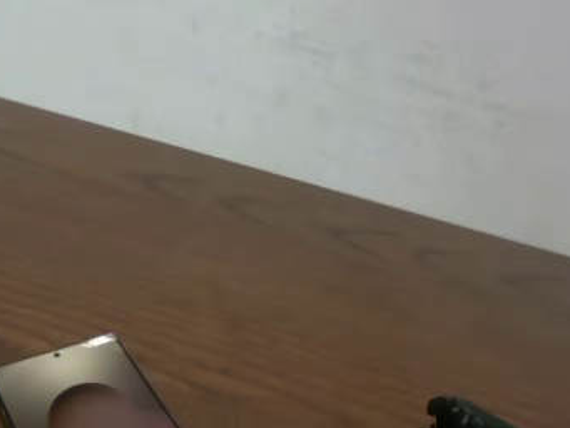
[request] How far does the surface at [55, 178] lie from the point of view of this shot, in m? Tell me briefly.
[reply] The camera is 0.462 meters from the surface at [55, 178].
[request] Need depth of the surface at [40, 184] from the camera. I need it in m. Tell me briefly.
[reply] Roughly 0.442 meters from the viewpoint.
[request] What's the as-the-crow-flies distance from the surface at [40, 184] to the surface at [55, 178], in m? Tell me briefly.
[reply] Close to 0.022 meters.
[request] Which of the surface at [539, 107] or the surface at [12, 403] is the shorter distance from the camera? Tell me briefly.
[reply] Looks like the surface at [12, 403].
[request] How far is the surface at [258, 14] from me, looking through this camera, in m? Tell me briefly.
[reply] I'd say 0.559 meters.
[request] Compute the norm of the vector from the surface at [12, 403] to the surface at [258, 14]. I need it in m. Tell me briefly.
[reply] The distance is about 0.441 meters.
